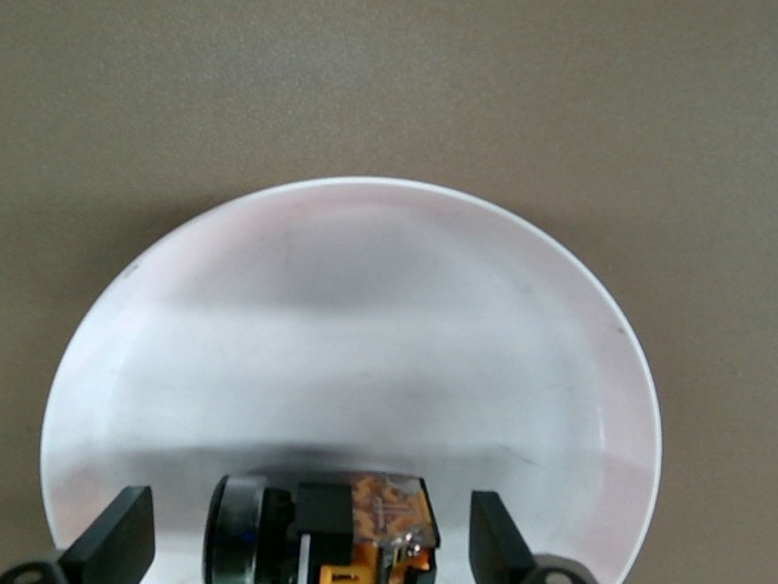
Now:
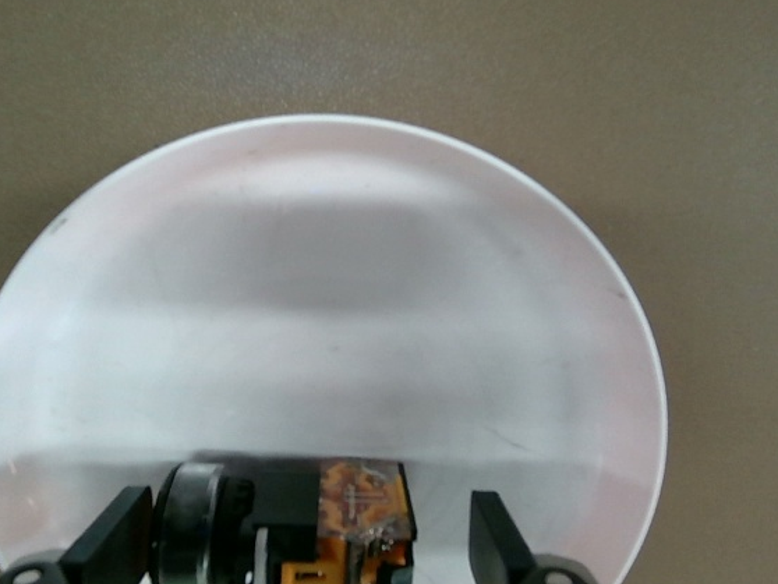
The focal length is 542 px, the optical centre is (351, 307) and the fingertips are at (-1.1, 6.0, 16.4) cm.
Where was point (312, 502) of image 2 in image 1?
[346, 512]
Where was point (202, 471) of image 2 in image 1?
[249, 484]
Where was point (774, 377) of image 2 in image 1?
[758, 398]
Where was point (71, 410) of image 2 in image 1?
[132, 422]
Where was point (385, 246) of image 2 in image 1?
[411, 283]
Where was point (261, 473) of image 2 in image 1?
[299, 484]
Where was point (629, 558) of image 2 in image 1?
[629, 559]
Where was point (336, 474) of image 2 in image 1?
[365, 487]
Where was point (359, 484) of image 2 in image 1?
[385, 496]
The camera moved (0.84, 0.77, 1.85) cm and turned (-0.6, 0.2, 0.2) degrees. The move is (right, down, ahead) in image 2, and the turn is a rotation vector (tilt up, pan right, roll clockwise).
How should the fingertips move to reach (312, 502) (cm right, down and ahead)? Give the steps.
Same point in image 1: (346, 512)
Lens distortion: small
Corrected for the turn = (346, 512) rotated by (0.6, -0.2, -0.2) degrees = (345, 506)
Disparity in x = 345 - 312 = 33 px
Pixels from centre = 345 - 351 = -6 px
Depth = (focal length * move right - pixels from centre * move ahead) / disparity = (542 * 0.84 - (-6) * 1.85) / 33 = (455.28 - (-11.1)) / 33 = 466.38 / 33 = 14.1 cm
Right of the camera = (x - centre x) * depth / focal length = (312 - 351) * 14.1 / 542 = -1.0 cm
Down from the camera = (y - centre y) * depth / focal length = (502 - 307) * 14.1 / 542 = 5.1 cm
Offset = (right, down, depth) - fingertips = (-1.0, 5.1, 14.1) - (-1.1, 6.0, 16.4) = (0.1, -0.9, -2.3) cm
Between the fingers? maybe
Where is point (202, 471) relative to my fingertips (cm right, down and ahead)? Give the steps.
Same point in image 1: (249, 484)
Lens distortion: small
Corrected for the turn = (249, 484) rotated by (0.6, -0.2, -0.2) degrees = (248, 478)
Disparity in x = 248 - 202 = 46 px
Pixels from centre = 248 - 351 = -103 px
Depth = (focal length * move right - pixels from centre * move ahead) / disparity = (542 * 0.84 - (-103) * 1.85) / 46 = (455.28 - (-190.55)) / 46 = 645.83 / 46 = 14.0 cm
Right of the camera = (x - centre x) * depth / focal length = (202 - 351) * 14.0 / 542 = -3.8 cm
Down from the camera = (y - centre y) * depth / focal length = (471 - 307) * 14.0 / 542 = 4.2 cm
Offset = (right, down, depth) - fingertips = (-3.8, 4.2, 14.0) - (-1.1, 6.0, 16.4) = (-2.7, -1.8, -2.4) cm
Between the fingers? no
